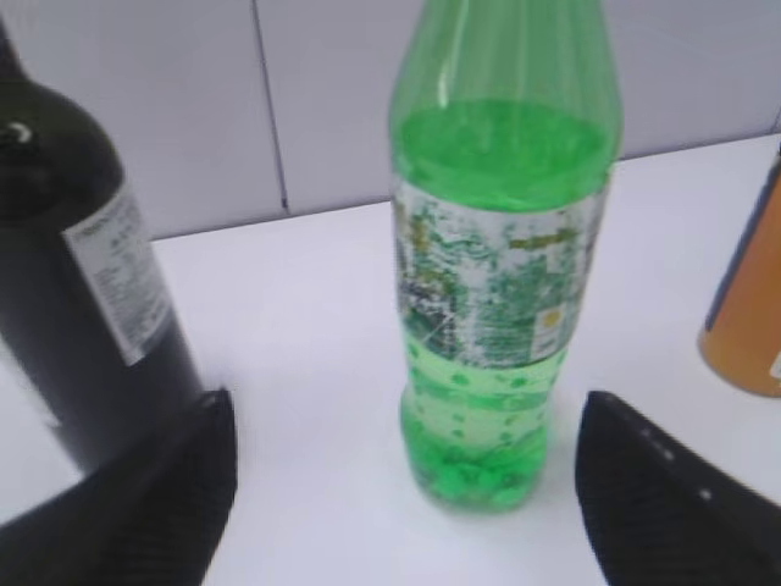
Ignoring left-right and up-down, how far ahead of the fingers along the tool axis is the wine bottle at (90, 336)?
2.5 in.

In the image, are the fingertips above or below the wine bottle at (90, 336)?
Below.

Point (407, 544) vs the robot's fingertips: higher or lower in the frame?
Lower.

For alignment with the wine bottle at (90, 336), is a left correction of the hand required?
Yes.

